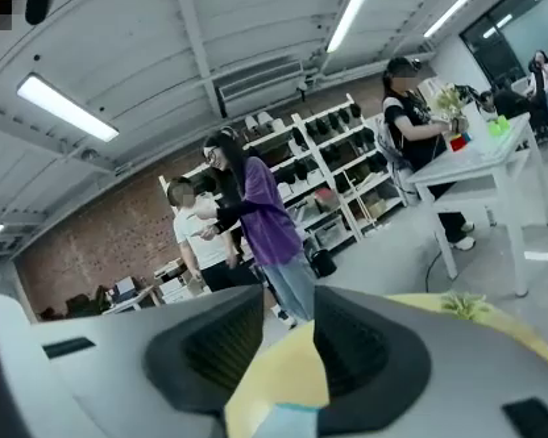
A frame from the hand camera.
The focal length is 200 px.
Depth of the spot at 445,46 from the viewer?
=> I'd estimate 8.4 ft.
Please report the distance between the lens and the spot at 246,58.
=> The camera is 7.0 ft from the spot at 246,58.
Is the gap between the camera and the spot at 148,120 smaller than 5 ft? (yes/no)
=> no
The spot at 225,146 is how far from the camera?
=> Depth: 3.6 ft.
Depth-wise, the spot at 183,94 or the spot at 324,78: which comes first?
=> Going with the spot at 183,94.
Estimate the distance between the camera and the spot at 294,167.
=> It's roughly 8.4 ft from the lens.
